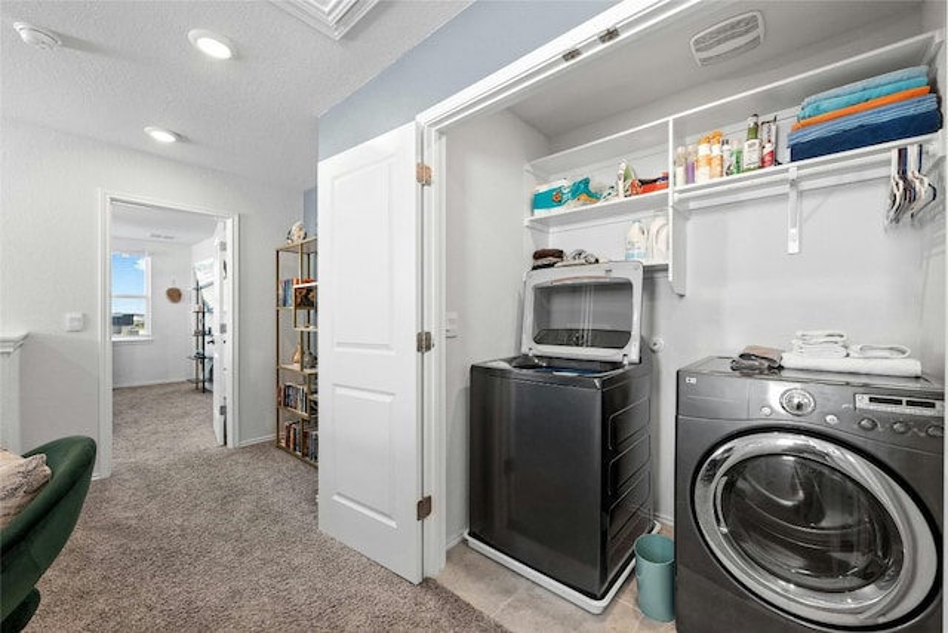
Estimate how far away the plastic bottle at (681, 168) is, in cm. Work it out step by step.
Endpoints: (680, 146), (680, 186)
True size ≈ 19.5 cm
Size in pixels = 186 - 146 = 40 px
Focal length ≈ 400 px
Distance = focal length * true size / size in pixels = 400 * 19.5 / 40 = 195.0 cm
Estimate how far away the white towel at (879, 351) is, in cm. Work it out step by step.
Endpoints: (848, 351), (910, 351)
True size ≈ 21.6 cm
Size in pixels = 910 - 848 = 62 px
Distance = focal length * true size / size in pixels = 400 * 21.6 / 62 = 139.4 cm
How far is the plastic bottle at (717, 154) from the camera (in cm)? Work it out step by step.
Endpoints: (716, 131), (716, 178)
True size ≈ 21.6 cm
Size in pixels = 178 - 131 = 47 px
Distance = focal length * true size / size in pixels = 400 * 21.6 / 47 = 183.8 cm
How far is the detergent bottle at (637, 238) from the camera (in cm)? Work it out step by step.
Endpoints: (637, 220), (636, 260)
True size ≈ 21.2 cm
Size in pixels = sqrt((637 - 636)^2 + (260 - 220)^2) = 40 px
Distance = focal length * true size / size in pixels = 400 * 21.2 / 40 = 212.0 cm
